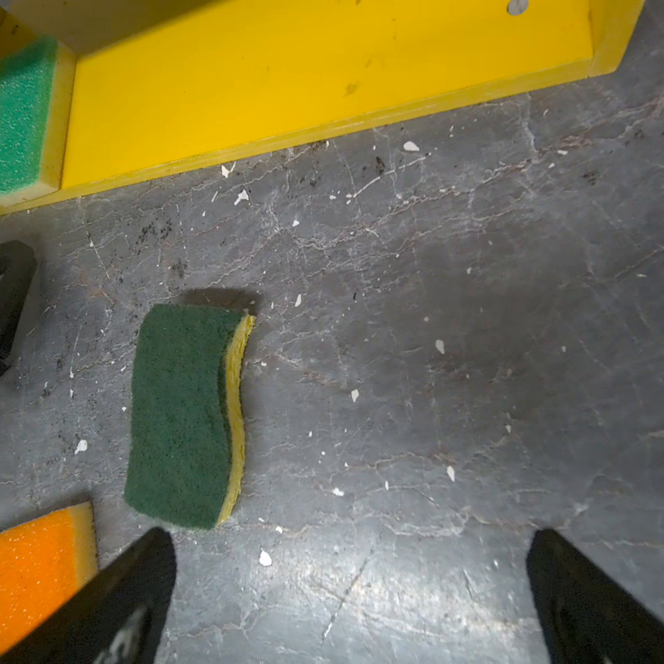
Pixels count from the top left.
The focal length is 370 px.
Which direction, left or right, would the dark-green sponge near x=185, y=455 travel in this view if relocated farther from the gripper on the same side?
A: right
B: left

B

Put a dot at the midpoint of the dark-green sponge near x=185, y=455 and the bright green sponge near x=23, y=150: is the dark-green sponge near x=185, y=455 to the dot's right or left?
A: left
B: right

B

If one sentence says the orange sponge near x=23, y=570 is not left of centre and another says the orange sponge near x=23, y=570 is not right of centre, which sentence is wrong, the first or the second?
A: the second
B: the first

B

